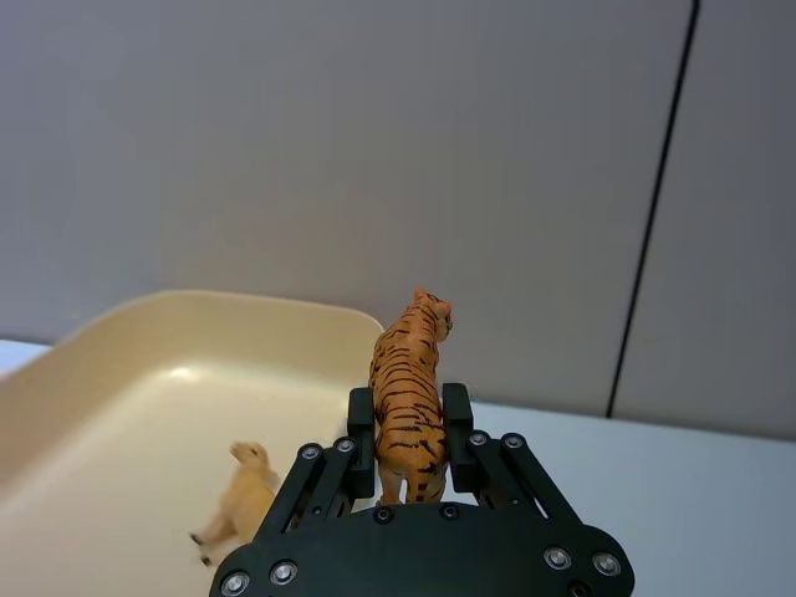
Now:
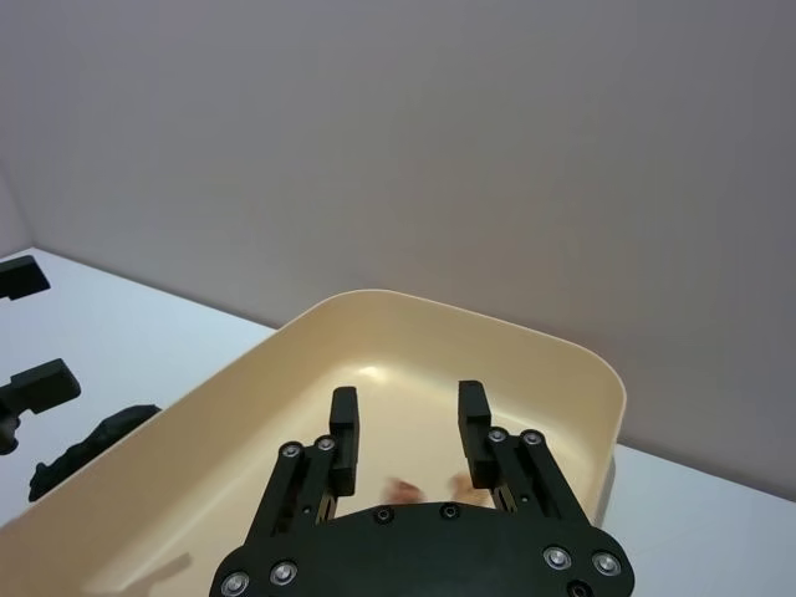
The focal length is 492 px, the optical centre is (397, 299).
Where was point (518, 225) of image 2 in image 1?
[285, 212]
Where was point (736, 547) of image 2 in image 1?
hidden
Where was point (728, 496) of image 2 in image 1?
[492, 423]
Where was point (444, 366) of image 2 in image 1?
[254, 357]
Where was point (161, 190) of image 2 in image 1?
out of view
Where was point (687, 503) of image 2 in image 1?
hidden
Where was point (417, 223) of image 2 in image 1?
[200, 221]
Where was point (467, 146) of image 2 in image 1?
[226, 144]
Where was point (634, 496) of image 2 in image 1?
hidden
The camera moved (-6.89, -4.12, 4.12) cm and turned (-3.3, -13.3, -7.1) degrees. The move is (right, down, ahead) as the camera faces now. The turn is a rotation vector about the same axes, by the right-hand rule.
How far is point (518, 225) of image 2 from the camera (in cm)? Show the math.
Same point in image 1: (285, 212)
Lens distortion: small
Corrected for the turn = (285, 212) rotated by (3.3, 13.3, 7.1) degrees = (413, 179)
Disparity in x = 413 - 518 = -105 px
Pixels from centre = 413 - 397 = 16 px
Depth = (focal length * move right - pixels from centre * move ahead) / disparity = (492 * (-6.89) - 16 * 4.12) / (-105) = (-3389.88 - 65.92) / (-105) = -3455.8 / (-105) = 32.9 cm
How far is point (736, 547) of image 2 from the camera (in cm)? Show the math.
Same point in image 1: hidden, so can't triangulate
Depth by eye ≈ 29.3 cm
